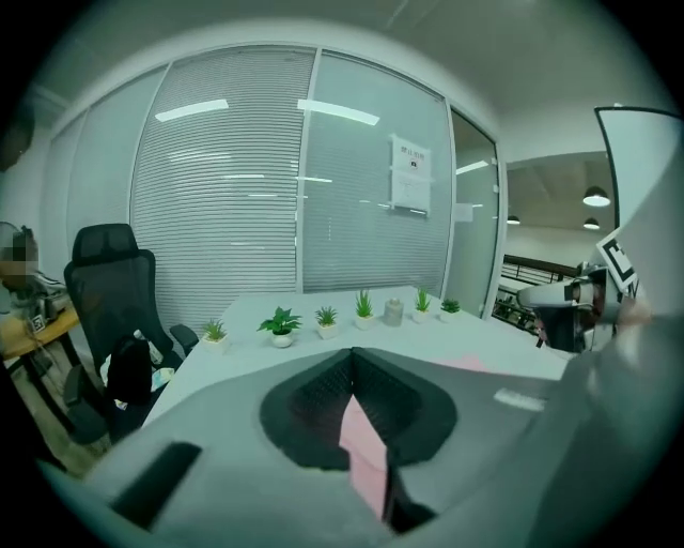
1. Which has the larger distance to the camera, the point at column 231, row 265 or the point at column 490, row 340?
The point at column 231, row 265.
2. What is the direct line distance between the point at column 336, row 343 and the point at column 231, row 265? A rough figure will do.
27 in.
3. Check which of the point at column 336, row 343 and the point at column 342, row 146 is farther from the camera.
The point at column 342, row 146.
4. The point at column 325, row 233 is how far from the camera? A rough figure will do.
34 in.
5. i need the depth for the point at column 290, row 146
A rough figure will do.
27 in.
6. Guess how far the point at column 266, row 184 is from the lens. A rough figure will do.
28 in.
